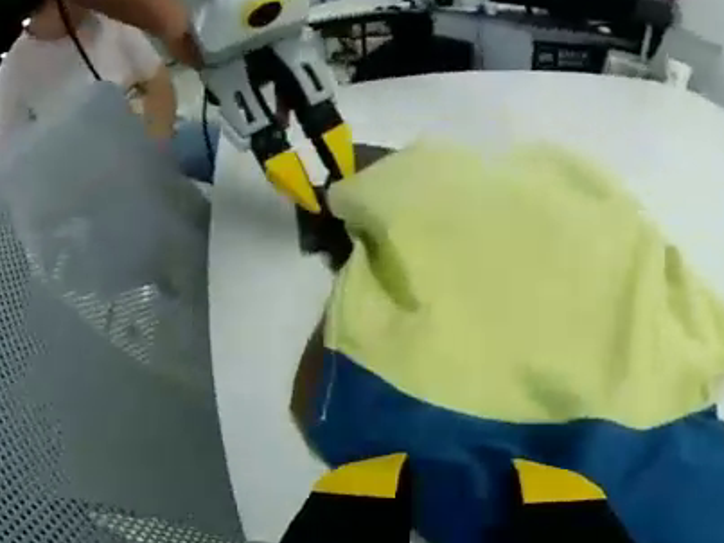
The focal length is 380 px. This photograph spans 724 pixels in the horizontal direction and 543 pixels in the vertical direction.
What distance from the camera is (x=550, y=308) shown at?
0.174 m

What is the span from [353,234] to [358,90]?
425 millimetres

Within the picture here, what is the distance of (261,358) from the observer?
0.197 meters

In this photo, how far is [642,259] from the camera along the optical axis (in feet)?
0.571

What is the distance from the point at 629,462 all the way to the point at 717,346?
0.101m

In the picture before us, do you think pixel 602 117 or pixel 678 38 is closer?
pixel 602 117

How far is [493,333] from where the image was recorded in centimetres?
17.1

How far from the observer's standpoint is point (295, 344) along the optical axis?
7.97 inches

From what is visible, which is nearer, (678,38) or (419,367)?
(419,367)

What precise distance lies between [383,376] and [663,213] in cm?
29.1

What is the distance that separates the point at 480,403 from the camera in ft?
0.501

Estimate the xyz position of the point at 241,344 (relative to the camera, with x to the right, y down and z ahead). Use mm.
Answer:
(-70, 40, 207)

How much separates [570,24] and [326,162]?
2.628m

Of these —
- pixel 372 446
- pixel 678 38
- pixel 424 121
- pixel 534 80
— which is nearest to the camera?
pixel 372 446

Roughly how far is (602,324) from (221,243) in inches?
10.40

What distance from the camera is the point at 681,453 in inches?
4.27

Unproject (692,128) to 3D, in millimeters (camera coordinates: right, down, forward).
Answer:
(553, -266, 439)

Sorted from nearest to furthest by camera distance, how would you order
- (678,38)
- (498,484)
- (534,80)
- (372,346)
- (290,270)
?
(498,484), (372,346), (290,270), (534,80), (678,38)

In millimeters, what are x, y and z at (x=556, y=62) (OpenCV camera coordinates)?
(1068, -1269, 1784)

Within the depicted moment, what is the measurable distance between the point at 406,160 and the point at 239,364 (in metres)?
0.151

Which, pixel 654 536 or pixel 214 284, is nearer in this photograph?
pixel 654 536

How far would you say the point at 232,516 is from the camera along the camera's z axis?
0.139 metres

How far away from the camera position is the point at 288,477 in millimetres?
147
